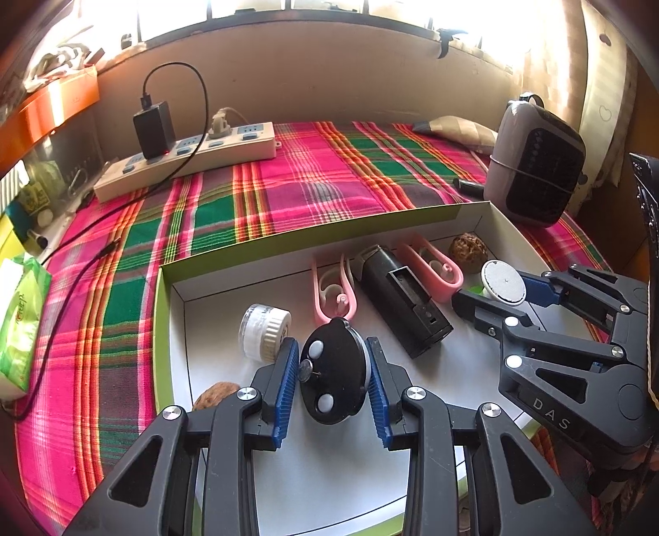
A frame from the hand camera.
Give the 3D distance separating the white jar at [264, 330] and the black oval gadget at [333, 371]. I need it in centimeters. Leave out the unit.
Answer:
3.4
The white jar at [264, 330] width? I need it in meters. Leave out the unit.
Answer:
0.020
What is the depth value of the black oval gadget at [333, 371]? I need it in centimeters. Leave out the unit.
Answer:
10.1
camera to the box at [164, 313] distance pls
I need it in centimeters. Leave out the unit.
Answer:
10.6
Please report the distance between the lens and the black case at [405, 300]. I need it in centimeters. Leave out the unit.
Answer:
12.7
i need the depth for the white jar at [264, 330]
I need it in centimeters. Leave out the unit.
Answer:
10.7
